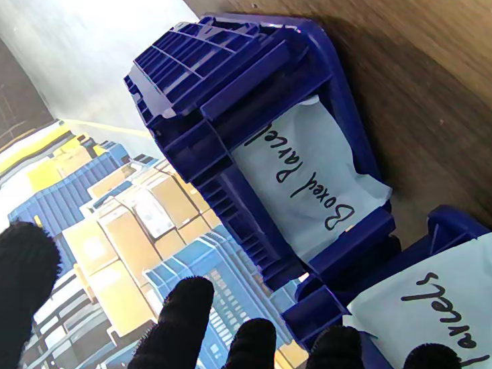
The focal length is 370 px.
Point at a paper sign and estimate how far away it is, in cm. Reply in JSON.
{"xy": [294, 160], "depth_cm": 30.0}
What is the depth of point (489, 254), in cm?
21.1
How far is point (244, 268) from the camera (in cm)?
52.2
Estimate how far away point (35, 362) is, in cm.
52.4
